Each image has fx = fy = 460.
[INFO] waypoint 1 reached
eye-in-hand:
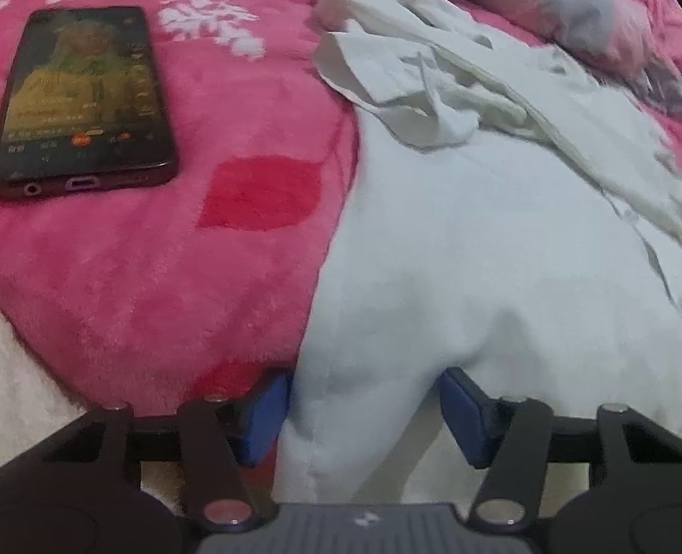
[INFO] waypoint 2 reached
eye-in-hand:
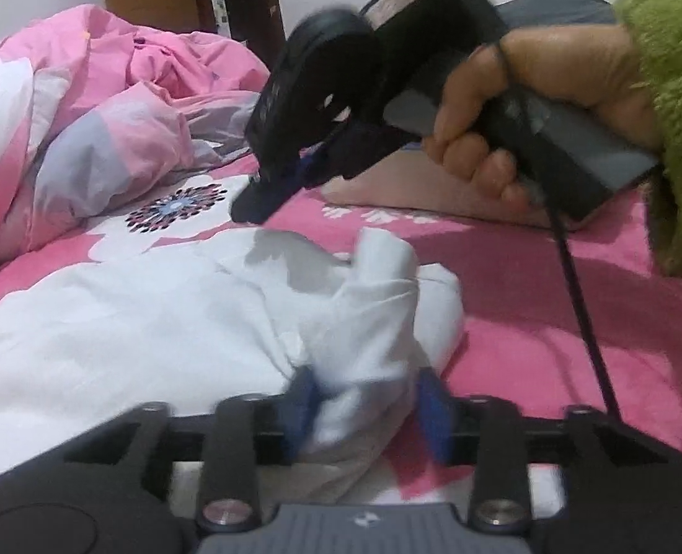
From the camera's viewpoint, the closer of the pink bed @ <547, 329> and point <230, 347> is point <230, 347>.
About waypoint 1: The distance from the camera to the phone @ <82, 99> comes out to 6.7 inches.
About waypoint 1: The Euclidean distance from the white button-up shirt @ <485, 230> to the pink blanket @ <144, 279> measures 5.7 inches.
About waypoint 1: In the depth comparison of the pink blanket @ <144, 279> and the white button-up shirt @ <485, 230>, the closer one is the pink blanket.
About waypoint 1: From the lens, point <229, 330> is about 6.1 inches away.
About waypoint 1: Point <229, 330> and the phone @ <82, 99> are 4.9 inches apart.
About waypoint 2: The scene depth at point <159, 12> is 93.6 inches.
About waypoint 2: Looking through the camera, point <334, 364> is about 5.2 inches away.
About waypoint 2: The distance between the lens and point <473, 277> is 10.1 inches.
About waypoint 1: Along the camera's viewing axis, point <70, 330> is 5.6 inches out.
